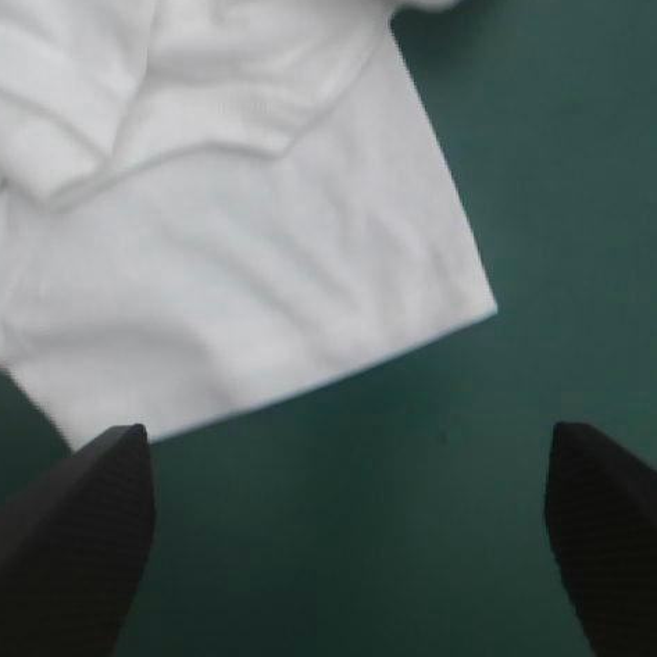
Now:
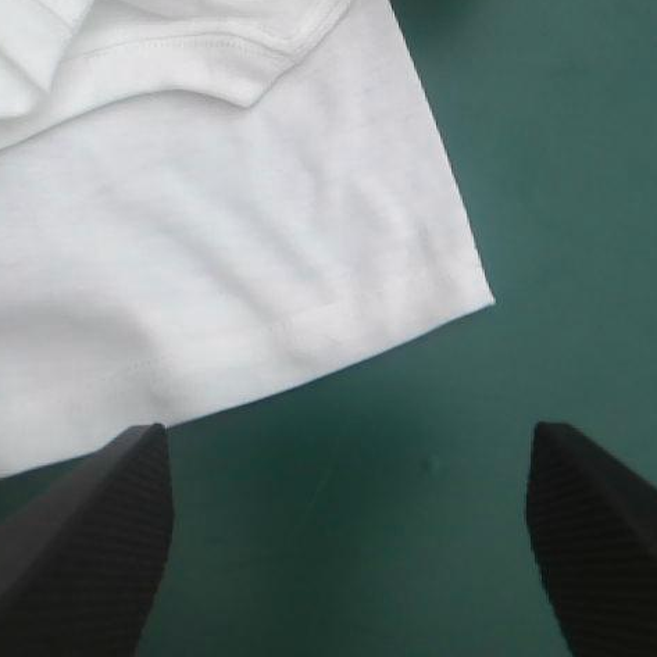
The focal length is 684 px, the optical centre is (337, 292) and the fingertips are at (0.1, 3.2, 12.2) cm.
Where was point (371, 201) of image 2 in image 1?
[389, 229]
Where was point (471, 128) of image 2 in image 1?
[477, 160]
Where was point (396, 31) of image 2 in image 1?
[407, 83]
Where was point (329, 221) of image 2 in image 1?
[355, 247]
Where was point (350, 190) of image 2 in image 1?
[371, 221]
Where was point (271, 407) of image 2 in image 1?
[312, 398]
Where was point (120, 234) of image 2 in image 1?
[177, 265]
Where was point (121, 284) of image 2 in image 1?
[182, 305]
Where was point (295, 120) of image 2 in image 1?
[321, 164]
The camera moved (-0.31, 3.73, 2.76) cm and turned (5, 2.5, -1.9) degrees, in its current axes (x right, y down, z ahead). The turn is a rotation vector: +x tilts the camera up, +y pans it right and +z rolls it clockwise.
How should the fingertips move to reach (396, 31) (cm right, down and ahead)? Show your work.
Same point in image 1: (407, 83)
Lens distortion: small
With the camera's turn undone = (407, 83) rotated by (-5, -2.5, 1.9) degrees = (381, 149)
Shift in y = 149 - 31 = 118 px
Pixels from centre = 149 - 292 = -143 px
Depth = (focal length × move down - pixels from centre × move ahead) / shift = (684 × 3.73 - (-143) × 2.76) / 118 = (2551.32 - (-394.68)) / 118 = 2946 / 118 = 25.0 cm
Right of the camera = (x - centre x) × depth / focal length = (396 - 337) × 25.0 / 684 = 2.2 cm
Down from the camera = (y - centre y) × depth / focal length = (31 - 292) × 25.0 / 684 = -9.5 cm
From the fingertips = (right, down, depth) - fingertips = (2.2, -9.5, 25.0) - (0.1, 3.2, 12.2) = (2.1, -12.7, 12.8) cm
Between the fingers? no
